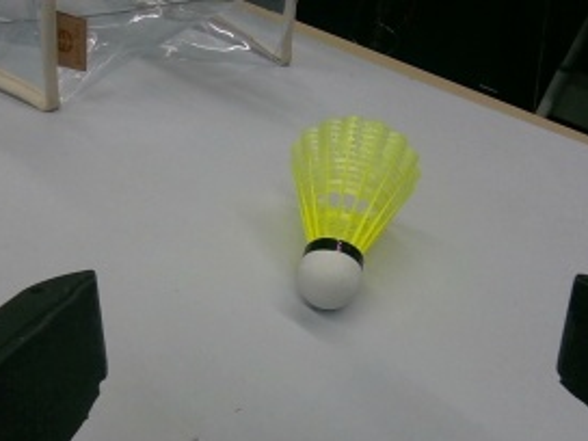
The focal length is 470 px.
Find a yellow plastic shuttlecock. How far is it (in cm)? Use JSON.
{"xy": [353, 156], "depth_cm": 21.0}
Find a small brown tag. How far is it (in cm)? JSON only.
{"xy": [70, 24], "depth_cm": 27.9}
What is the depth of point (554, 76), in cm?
141.1
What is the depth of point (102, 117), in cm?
30.4
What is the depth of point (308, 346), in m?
0.188
